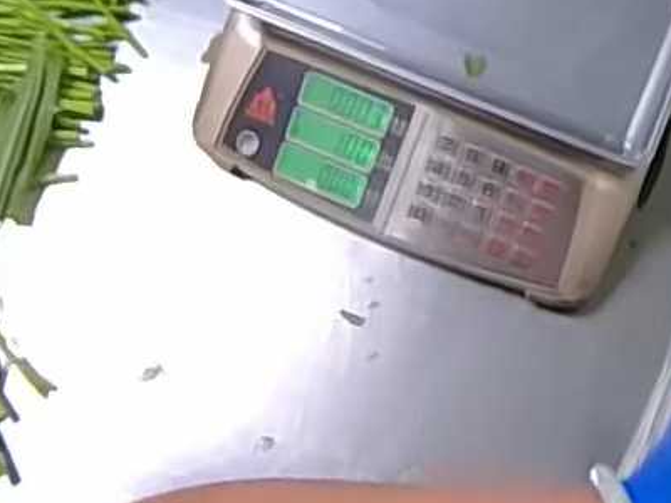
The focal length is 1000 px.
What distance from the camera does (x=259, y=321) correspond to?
2.394ft

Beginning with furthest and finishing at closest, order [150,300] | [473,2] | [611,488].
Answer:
[150,300], [473,2], [611,488]

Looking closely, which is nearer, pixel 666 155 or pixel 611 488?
pixel 611 488

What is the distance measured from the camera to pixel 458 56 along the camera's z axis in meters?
0.664

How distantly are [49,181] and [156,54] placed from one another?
124 mm

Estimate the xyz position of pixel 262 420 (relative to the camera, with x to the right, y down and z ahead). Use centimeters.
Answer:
(-5.0, 11.7, 71.7)

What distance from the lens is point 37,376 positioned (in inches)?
28.87

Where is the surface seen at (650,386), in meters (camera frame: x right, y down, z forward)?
(0.222, 0.095, 0.691)

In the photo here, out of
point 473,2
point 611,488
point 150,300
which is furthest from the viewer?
point 150,300

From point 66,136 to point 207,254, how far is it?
5.29 inches

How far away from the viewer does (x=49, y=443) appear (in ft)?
2.393

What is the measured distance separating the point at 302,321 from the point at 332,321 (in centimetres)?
2.2

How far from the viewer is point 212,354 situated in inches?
28.73

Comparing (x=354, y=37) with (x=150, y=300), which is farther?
(x=150, y=300)

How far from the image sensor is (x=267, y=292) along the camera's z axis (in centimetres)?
73.4

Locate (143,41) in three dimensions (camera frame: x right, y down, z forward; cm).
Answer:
(-14.4, -16.0, 77.0)

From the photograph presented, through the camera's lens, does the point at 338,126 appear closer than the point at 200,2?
Yes

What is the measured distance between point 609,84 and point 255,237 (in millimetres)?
278

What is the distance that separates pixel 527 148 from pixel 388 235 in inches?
4.69

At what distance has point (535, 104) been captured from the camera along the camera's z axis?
654 millimetres

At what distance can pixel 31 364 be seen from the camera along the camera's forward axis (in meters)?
0.734

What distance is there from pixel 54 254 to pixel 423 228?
0.269 metres

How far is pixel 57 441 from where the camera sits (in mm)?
729
